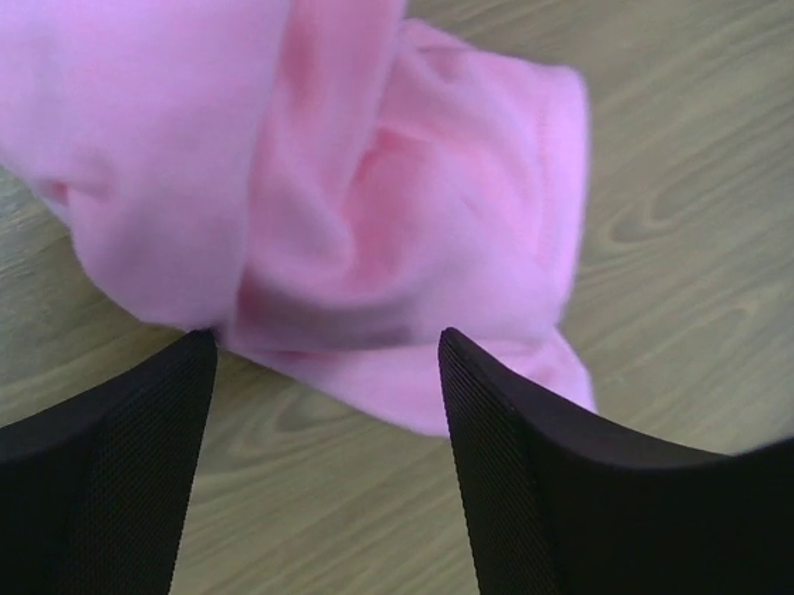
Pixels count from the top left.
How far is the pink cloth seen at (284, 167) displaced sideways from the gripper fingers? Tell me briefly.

Should be 0.9 cm left.

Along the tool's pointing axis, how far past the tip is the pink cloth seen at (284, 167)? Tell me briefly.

2.1 cm from the fingertips.

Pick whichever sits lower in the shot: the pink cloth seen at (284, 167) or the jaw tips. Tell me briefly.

The jaw tips are lower in the shot.

